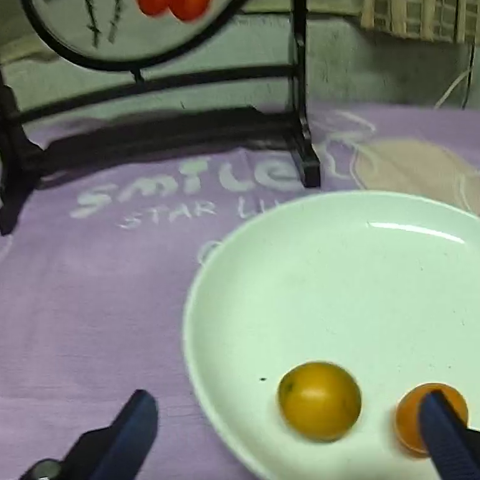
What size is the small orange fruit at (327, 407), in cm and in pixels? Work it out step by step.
True size ~ 3.9 cm
Endpoints: (290, 370), (349, 429)
Size in pixels = sqrt((349 - 290)**2 + (429 - 370)**2) = 83 px
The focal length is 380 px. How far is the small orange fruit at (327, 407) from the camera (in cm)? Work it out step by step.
Depth = focal length * true size / size in pixels = 380 * 3.9 / 83 = 17.9 cm
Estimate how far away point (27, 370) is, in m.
0.209
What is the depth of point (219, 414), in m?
0.164
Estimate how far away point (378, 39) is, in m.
0.857
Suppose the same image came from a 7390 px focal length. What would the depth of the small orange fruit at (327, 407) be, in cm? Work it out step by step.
Depth = focal length * true size / size in pixels = 7390 * 3.9 / 83 = 347.2 cm
